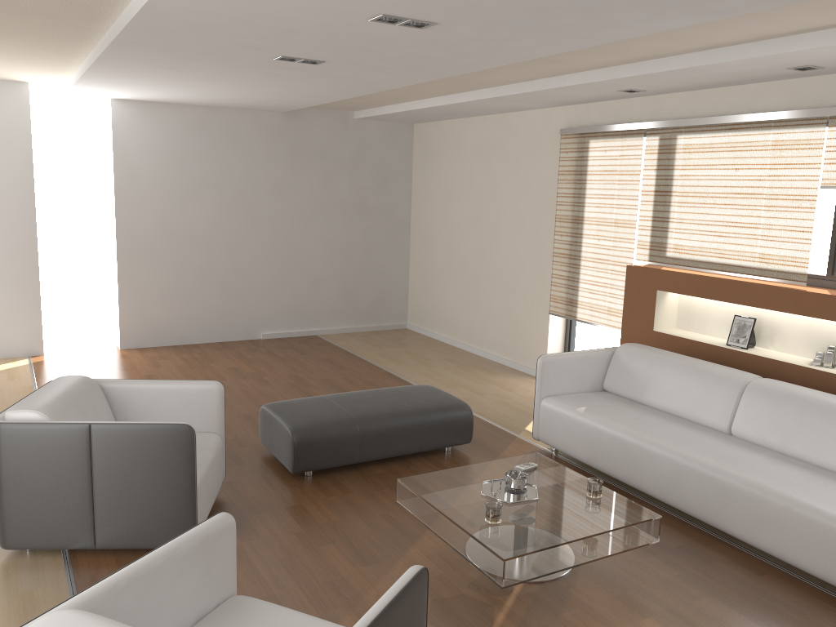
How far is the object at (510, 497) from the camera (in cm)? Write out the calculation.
Edges: (481, 486), (538, 498)
Actual size ≈ 28.2 cm
Size in pixels = sqrt((538 - 481)^2 + (498 - 486)^2) = 58 px
Focal length ≈ 720 px
Distance from the camera = focal length * actual size / size in pixels = 720 * 28.2 / 58 = 350.1 cm
